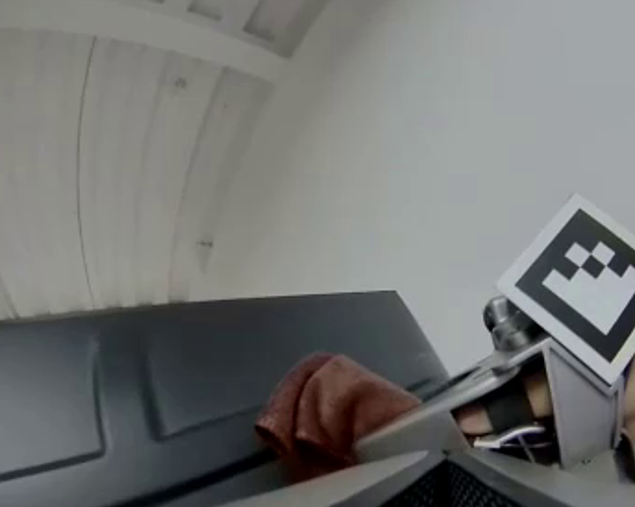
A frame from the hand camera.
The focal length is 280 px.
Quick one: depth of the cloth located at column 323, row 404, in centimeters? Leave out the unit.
15.1
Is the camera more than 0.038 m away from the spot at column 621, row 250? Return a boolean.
true
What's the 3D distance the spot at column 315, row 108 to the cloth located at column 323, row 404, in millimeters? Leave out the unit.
880
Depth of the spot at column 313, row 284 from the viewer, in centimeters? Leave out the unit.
75.9
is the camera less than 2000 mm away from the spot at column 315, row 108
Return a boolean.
true
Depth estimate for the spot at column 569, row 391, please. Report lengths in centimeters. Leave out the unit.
6.9
